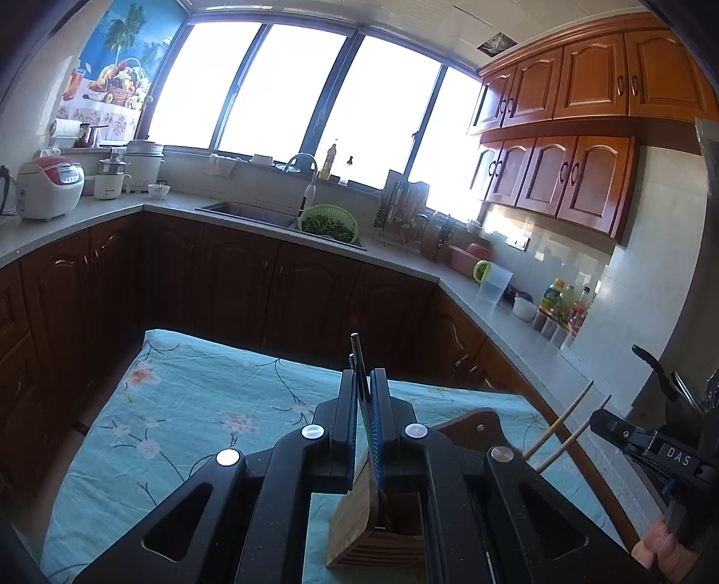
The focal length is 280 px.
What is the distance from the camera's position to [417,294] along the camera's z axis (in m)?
1.205

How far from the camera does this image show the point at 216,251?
1.026 metres

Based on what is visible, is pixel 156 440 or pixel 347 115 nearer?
pixel 156 440

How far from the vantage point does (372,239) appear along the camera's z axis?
154.5 centimetres

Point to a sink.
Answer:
(252,213)

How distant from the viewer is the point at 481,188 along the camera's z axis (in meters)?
1.585

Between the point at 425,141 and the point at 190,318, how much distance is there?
1666mm

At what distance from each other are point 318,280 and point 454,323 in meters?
0.557

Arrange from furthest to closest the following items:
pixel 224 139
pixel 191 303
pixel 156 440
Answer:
pixel 224 139 → pixel 191 303 → pixel 156 440

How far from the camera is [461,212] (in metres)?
1.778

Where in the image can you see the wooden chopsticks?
(559, 423)

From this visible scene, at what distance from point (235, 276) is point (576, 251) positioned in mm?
1511

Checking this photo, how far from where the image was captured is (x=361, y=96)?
4.555 feet

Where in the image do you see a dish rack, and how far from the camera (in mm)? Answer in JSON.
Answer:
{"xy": [405, 215], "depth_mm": 1566}

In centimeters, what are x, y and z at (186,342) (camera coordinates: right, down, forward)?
(-25.1, 6.0, 36.3)

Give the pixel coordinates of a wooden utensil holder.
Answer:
(382, 526)

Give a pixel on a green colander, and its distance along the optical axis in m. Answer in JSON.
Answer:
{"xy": [330, 222], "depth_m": 1.345}

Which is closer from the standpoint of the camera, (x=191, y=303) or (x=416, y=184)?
(x=191, y=303)

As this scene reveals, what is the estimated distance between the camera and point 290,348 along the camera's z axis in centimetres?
122.1

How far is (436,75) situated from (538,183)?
101.9cm

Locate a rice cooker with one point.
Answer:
(50,186)

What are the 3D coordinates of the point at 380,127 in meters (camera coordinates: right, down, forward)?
(0.143, -1.060, 1.490)

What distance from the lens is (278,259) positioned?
1073 millimetres
